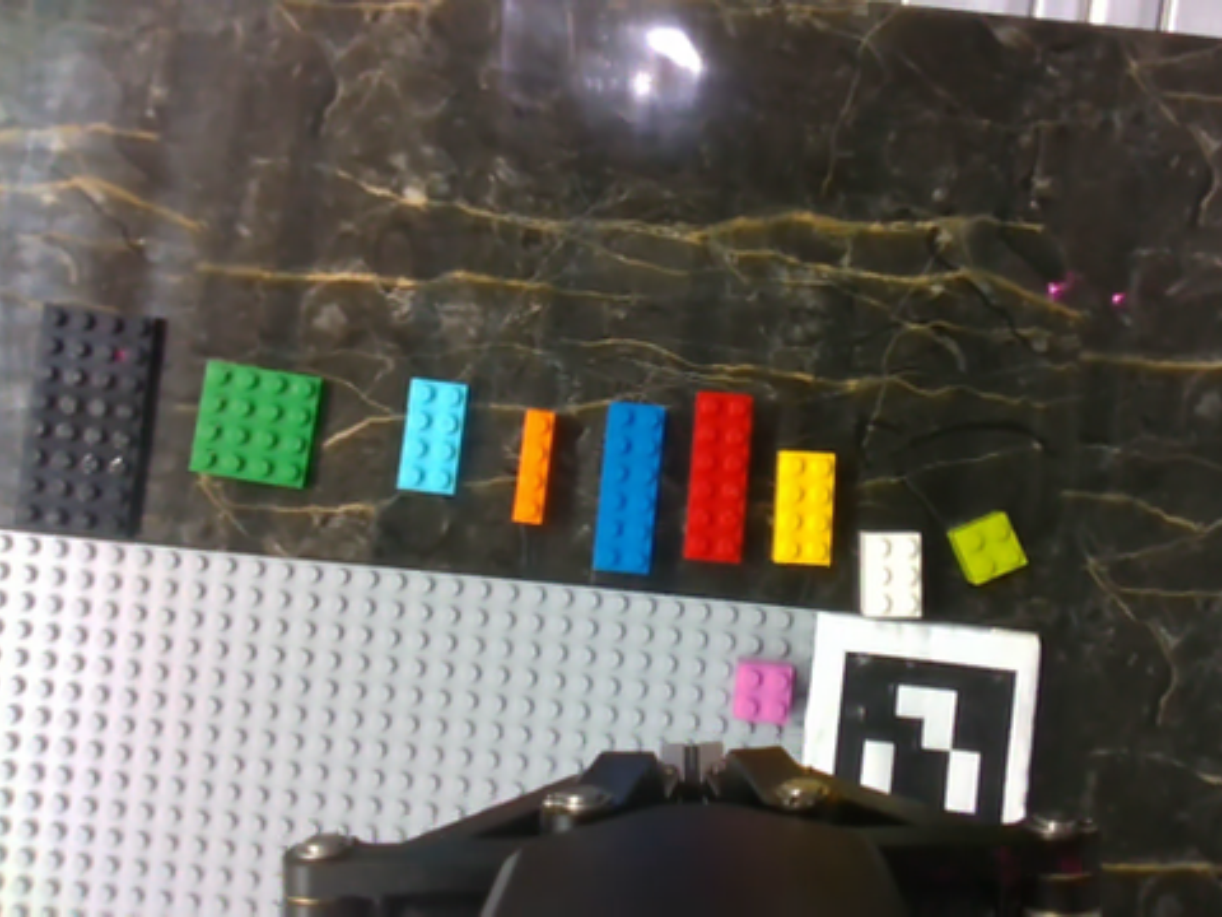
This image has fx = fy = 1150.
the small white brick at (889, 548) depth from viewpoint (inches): 13
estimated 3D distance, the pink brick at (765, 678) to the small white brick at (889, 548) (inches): 2
